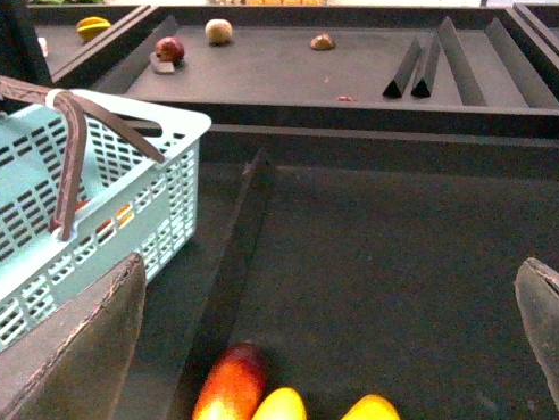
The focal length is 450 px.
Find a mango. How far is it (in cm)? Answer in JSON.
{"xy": [278, 418], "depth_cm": 41.7}
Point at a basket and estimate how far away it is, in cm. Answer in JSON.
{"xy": [6, 261], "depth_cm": 62.4}
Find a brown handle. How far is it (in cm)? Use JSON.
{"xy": [72, 156], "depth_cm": 38.6}
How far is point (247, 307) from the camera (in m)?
0.57
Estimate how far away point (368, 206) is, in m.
0.74
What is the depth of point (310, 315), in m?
0.57
